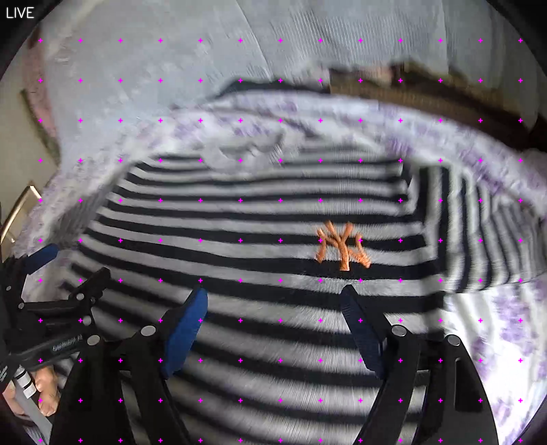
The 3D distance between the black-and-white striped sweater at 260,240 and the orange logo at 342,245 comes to 0.072 m.
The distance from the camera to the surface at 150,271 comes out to 0.183 m.
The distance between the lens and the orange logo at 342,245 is 0.171 m.
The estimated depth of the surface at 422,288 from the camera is 0.130 m.
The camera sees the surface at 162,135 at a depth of 0.370 m.
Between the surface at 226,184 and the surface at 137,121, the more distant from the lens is the surface at 137,121.
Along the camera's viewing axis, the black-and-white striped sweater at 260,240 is 0.188 m out.
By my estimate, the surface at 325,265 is 0.162 m from the camera.
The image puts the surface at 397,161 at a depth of 0.214 m.
